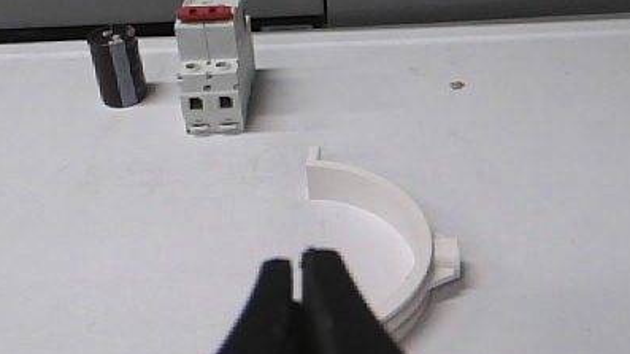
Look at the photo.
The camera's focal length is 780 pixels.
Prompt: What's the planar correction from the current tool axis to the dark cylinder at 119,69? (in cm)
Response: 11.5 centimeters left, then 8.2 centimeters down

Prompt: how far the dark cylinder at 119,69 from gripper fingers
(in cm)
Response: 39.5 centimeters

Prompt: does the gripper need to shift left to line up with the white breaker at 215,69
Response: yes

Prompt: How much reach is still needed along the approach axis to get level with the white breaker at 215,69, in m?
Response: 0.330 meters

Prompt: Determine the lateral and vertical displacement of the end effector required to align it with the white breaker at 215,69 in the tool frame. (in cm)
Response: 5.1 centimeters left, then 6.9 centimeters down

